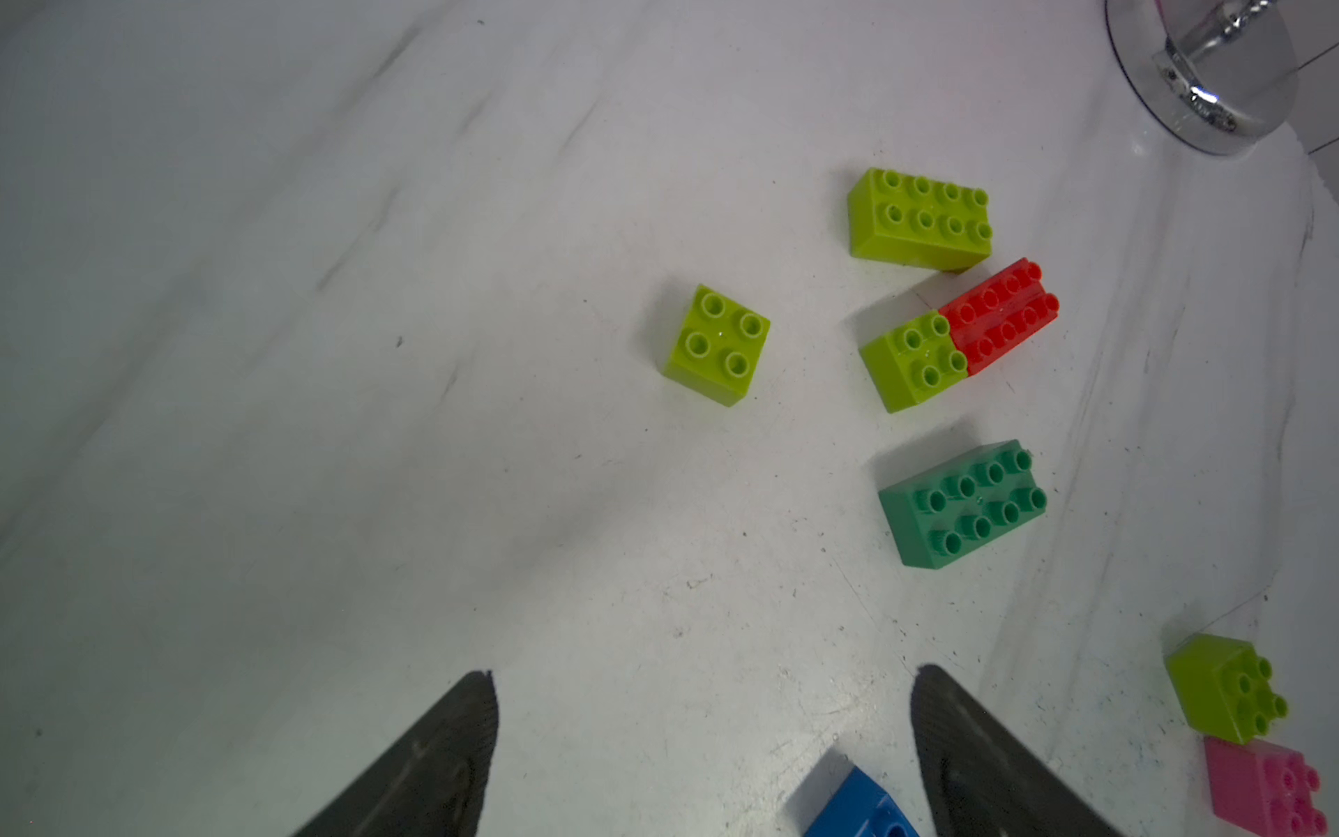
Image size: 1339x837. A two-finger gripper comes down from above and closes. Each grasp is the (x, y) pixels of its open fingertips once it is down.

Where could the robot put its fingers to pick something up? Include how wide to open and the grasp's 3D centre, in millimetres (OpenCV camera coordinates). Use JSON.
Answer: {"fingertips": [[932, 437], [980, 564]], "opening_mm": 54, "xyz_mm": [113, 32, 204]}

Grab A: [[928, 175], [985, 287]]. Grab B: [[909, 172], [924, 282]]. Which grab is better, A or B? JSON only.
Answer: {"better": "B", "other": "blocked"}

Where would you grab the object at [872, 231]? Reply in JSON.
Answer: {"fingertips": [[911, 172], [921, 285]]}

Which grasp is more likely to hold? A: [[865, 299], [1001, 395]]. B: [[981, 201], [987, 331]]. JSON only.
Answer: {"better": "A", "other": "finger_hits_object"}

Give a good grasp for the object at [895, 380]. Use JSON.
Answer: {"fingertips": [[930, 283], [985, 393]]}

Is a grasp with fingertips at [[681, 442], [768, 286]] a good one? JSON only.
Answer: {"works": true}

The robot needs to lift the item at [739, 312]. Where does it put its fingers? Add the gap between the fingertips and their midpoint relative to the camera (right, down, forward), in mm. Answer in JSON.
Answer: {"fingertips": [[652, 317], [771, 380]], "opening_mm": 53, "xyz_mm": [8, -26, 186]}

